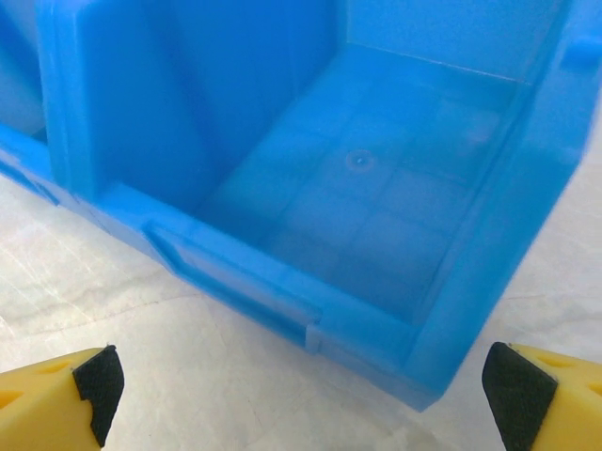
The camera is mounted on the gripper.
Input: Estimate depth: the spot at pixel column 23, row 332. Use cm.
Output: 17.7
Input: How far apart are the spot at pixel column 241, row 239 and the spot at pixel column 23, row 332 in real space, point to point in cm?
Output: 11.4
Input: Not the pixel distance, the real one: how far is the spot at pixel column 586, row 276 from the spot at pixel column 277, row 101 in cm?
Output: 19.0
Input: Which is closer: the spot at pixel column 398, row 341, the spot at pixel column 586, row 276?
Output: spot at pixel column 398, row 341
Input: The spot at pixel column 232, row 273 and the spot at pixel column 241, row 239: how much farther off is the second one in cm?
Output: 6.7
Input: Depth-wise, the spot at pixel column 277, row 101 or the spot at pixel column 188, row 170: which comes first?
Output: spot at pixel column 188, row 170
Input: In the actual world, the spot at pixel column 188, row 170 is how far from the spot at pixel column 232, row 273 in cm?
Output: 8.1
